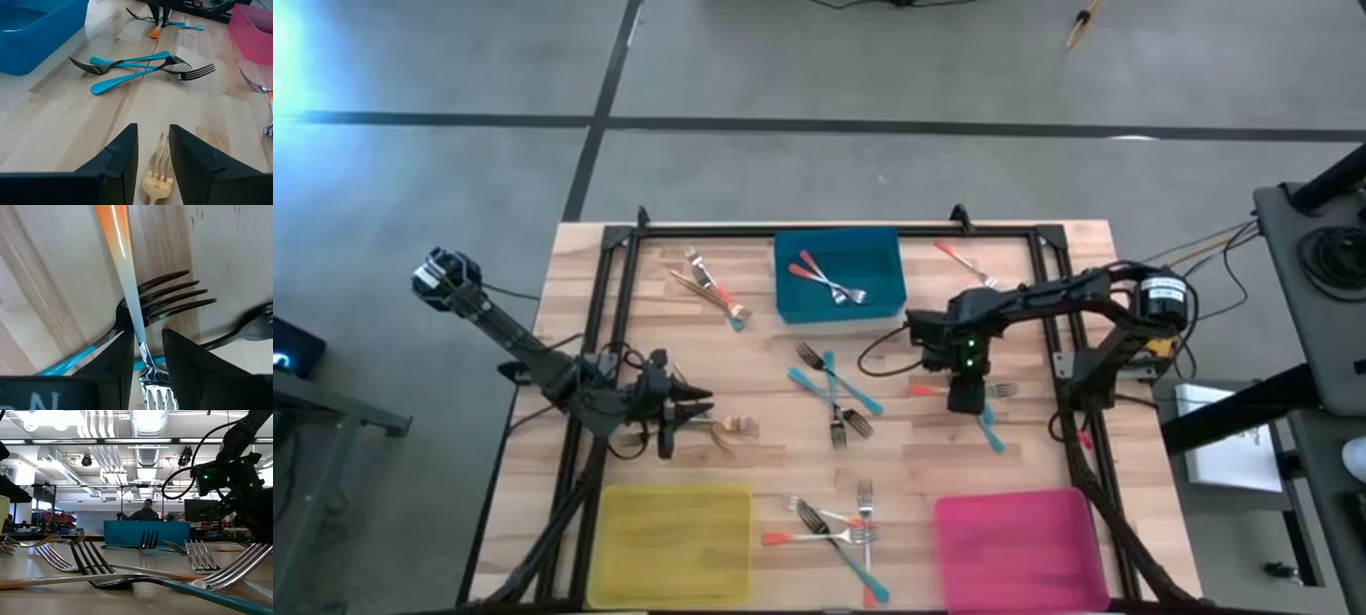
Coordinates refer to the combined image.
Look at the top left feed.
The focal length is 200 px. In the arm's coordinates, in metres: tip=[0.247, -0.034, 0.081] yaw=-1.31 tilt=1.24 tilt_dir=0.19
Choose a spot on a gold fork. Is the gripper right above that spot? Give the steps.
Gold fork: pixel (157, 165)
Where the gripper would land: (126, 203)
Offset right in the picture ≈ 0.030 m
Offset up in the picture ≈ 0.041 m
Picture right, in the arm's axes = (cos(yaw), sin(yaw)) = (cos(-1.31), sin(-1.31)) = (0.258, -0.966)
Picture up, in the arm's axes = (-sin(yaw), cos(yaw)) = (0.966, 0.258)
Move = offset right * picture right + offset up * picture up = 0.030 * (0.258, -0.966) + 0.041 * (0.966, 0.258) = (0.047, -0.018) m
New position = tip + move = (0.247, -0.034) + (0.047, -0.018) = (0.294, -0.052) m
Length of the move = sqrt(0.047^2 + (-0.018)^2) = 0.050 m
Lined up (within 0.02 m)? 0.050 >= 0.02, so no
